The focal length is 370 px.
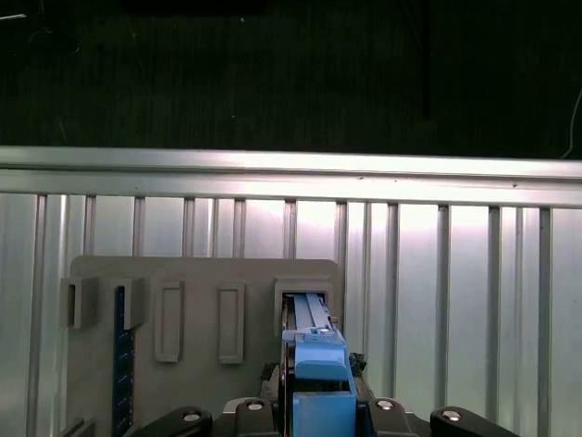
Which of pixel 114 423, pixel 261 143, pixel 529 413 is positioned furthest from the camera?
pixel 261 143

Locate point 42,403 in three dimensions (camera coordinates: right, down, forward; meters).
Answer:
(-0.194, 0.144, 0.280)

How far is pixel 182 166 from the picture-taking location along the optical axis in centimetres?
28.6

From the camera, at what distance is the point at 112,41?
3.631 feet

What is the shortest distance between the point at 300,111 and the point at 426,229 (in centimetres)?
87.8

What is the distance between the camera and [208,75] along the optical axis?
1.103 m

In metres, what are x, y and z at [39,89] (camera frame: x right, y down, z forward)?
(-0.770, -0.395, 1.110)

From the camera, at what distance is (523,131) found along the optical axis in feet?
3.581

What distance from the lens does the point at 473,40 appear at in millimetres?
1109

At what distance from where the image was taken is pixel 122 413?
0.257 m

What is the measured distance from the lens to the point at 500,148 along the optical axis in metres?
1.089

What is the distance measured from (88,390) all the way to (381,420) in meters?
0.259

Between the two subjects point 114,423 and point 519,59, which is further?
point 519,59

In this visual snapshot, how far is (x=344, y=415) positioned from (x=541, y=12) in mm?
1429

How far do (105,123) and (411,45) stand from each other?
3.128 feet

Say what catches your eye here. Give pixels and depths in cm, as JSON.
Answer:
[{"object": "disk", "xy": [316, 354], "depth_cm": 12.8}]

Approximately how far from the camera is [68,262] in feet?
0.930

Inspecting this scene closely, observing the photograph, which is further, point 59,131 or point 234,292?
point 59,131
